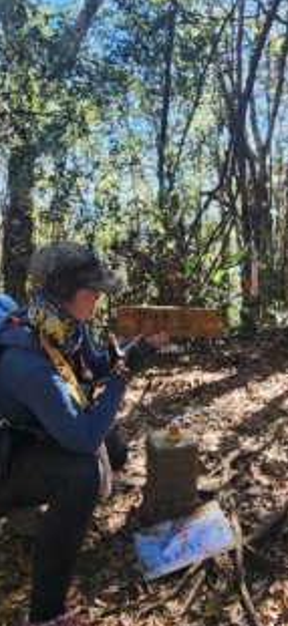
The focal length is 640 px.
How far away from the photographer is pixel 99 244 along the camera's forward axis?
7372 mm

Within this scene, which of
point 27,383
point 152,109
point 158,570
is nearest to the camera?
point 27,383

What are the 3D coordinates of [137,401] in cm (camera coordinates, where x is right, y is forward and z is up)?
(-4, 455, -60)

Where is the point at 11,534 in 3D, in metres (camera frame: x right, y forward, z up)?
(-0.56, 2.84, -0.92)

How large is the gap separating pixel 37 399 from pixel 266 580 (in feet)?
3.97

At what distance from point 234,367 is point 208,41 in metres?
3.90

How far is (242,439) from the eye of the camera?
3.66m

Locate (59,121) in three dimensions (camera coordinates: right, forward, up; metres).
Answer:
(-0.86, 6.35, 1.94)

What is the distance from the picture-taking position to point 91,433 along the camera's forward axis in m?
2.08

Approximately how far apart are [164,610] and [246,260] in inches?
200

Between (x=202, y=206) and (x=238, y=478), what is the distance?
4.63 m

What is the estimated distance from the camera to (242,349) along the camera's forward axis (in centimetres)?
605

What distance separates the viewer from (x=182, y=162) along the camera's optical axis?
8.90 metres

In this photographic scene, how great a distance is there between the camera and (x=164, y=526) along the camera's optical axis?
280cm

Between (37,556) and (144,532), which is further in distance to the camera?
(144,532)

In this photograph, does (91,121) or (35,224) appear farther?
(35,224)

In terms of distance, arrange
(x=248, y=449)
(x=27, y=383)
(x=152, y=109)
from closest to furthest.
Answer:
(x=27, y=383), (x=248, y=449), (x=152, y=109)

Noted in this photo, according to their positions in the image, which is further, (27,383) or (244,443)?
(244,443)

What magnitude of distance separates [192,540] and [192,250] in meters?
4.73

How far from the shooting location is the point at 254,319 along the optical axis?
6.80 metres

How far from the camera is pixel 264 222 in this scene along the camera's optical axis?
24.2 ft

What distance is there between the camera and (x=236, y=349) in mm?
6060

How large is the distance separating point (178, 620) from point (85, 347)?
1.05 meters
